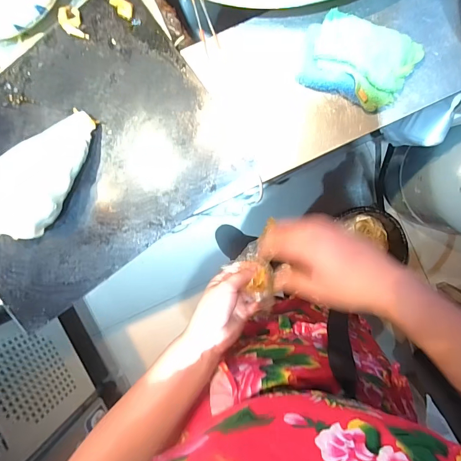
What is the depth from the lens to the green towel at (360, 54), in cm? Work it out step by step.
Opposite edges: (307, 29), (412, 72)
Actual span across the view: about 14.5 cm
Span in pixels = sqrt((412 - 307)^2 + (72 - 29)^2) = 113 px
Focal length: about 340 px
Depth = focal length * actual span / span in pixels = 340 * 14.5 / 113 = 43.6 cm
